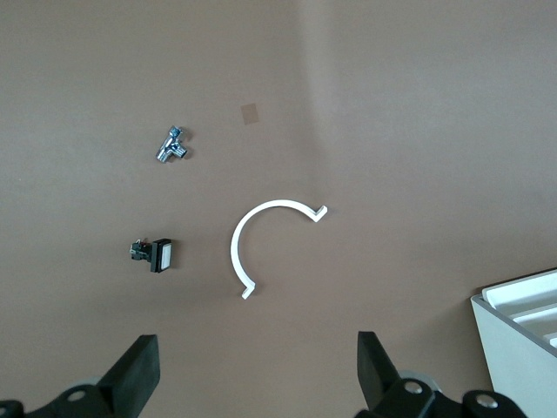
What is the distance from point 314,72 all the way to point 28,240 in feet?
1.809

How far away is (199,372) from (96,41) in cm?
57.2

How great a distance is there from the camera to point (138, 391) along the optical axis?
12.9cm

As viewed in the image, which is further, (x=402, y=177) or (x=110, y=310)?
(x=110, y=310)

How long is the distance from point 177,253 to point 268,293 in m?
0.167

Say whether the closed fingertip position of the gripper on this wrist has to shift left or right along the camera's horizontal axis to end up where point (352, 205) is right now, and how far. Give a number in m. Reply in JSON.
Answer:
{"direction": "right", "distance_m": 0.127}

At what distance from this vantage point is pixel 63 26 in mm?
521

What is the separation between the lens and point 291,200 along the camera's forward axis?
0.547m

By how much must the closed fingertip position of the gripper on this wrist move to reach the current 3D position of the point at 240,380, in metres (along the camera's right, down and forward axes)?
(-0.061, 0.234, 0.428)

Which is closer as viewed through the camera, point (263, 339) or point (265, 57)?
point (265, 57)

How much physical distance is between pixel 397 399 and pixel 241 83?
1.672ft

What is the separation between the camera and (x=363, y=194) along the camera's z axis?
0.547 meters

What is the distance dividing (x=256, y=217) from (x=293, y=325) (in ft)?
0.646

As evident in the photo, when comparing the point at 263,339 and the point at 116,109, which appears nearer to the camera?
the point at 116,109

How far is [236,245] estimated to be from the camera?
0.552 metres

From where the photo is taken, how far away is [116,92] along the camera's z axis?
53.3 centimetres

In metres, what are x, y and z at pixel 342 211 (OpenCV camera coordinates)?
(0.100, -0.003, 0.551)

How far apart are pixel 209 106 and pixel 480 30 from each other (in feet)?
1.423

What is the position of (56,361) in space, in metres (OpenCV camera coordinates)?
(-0.400, 0.265, 0.594)

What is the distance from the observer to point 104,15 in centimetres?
51.8

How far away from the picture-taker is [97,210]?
558mm

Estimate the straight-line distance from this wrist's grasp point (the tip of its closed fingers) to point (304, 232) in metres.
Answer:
0.397

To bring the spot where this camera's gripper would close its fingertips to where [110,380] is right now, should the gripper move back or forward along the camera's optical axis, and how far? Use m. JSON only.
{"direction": "back", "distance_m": 0.050}

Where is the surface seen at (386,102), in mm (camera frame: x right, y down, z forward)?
(166, -173, 527)

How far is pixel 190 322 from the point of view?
0.580 metres
